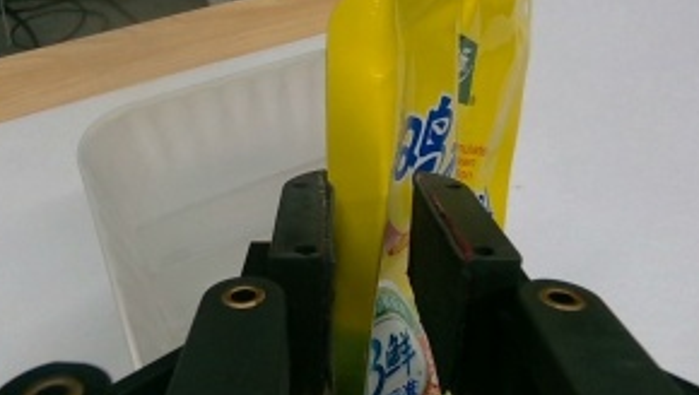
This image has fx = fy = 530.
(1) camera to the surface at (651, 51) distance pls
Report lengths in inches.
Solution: The surface at (651, 51) sits about 15.8 in away.
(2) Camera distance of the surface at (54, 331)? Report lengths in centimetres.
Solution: I'd estimate 25.1 cm.
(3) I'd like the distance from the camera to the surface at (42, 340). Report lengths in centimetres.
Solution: Approximately 24.7 cm.
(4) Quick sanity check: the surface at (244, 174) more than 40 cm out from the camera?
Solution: no
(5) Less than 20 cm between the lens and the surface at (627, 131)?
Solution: no
